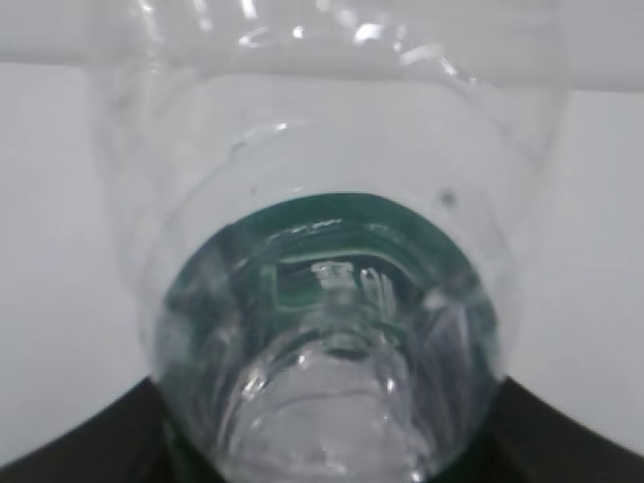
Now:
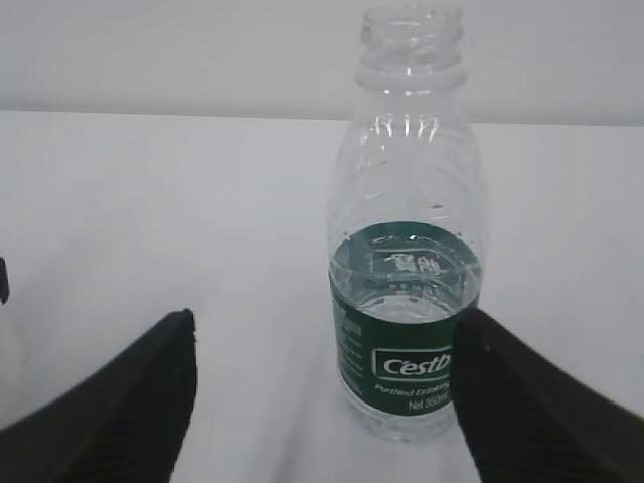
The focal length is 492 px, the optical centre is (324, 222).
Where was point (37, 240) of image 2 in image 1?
out of view
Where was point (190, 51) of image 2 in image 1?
out of view
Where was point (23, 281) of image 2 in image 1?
out of view
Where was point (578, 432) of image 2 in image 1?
on the gripper
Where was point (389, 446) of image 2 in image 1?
out of view
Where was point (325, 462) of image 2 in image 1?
out of view
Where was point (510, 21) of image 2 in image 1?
out of view
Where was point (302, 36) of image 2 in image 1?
out of view
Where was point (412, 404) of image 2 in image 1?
out of view
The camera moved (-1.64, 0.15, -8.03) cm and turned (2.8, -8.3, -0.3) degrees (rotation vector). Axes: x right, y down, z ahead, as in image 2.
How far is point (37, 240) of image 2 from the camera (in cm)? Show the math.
Match in image 1: out of view, so can't triangulate
Depth: about 35.6 cm
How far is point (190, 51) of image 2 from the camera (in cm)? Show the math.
Match in image 1: out of view, so can't triangulate
Depth: about 50.1 cm
